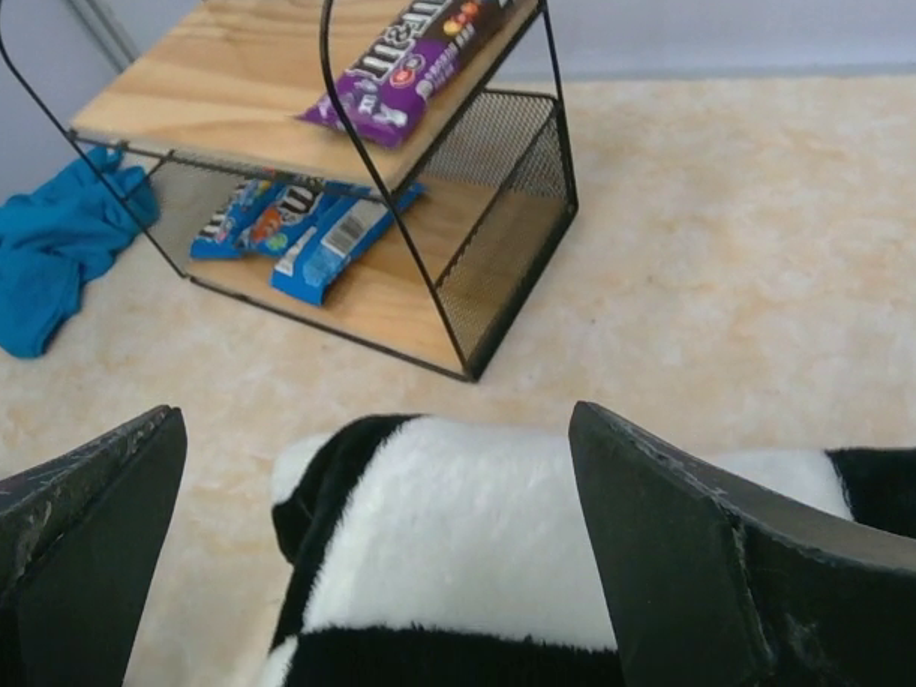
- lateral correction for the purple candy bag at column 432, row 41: Right
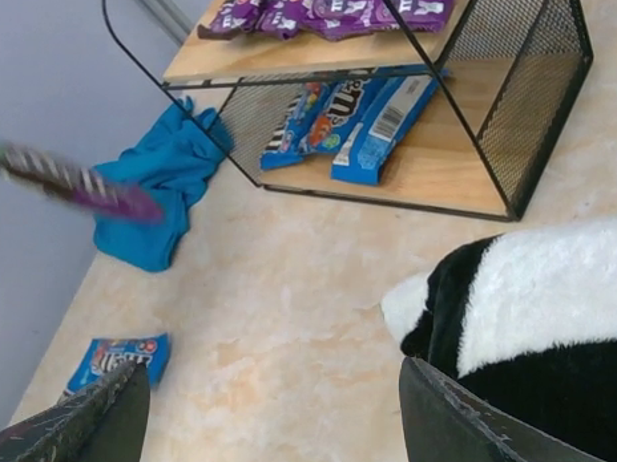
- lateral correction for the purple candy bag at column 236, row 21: Left
